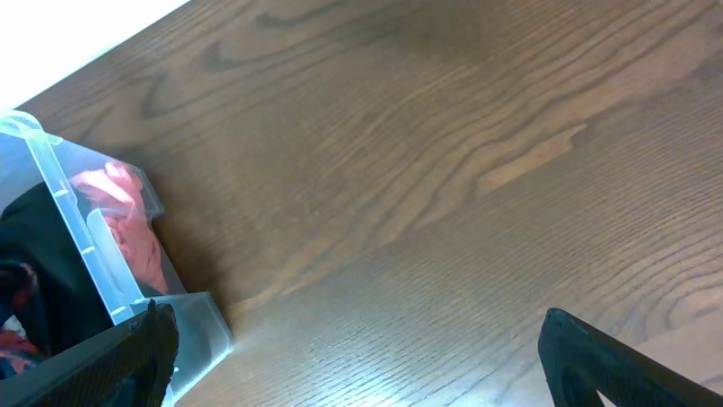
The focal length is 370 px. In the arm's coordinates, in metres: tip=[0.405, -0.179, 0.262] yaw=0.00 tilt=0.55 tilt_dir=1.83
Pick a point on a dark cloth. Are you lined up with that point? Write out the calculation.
Dark cloth: at (31, 232)
Going straight down, the gripper lands at: (401, 266)
Error right in the image ≈ -0.320 m
Error up in the image ≈ 0.030 m
Image right, in the arm's axes = (cos(yaw), sin(yaw)) = (cos(0.00), sin(0.00)) = (1.000, 0.000)
Image up, in the arm's axes = (-sin(yaw), cos(yaw)) = (0.000, 1.000)
Move = error right × image right + error up × image up = -0.320 × (1.000, 0.000) + 0.030 × (0.000, 1.000) = (-0.320, 0.030) m
Target = tip + move = (0.405, -0.179) + (-0.320, 0.030) = (0.085, -0.149) m
Length of the move = √((-0.320)² + 0.030²) = 0.321 m
Lined up (within 0.02 m)? 0.321 ≥ 0.02, so no
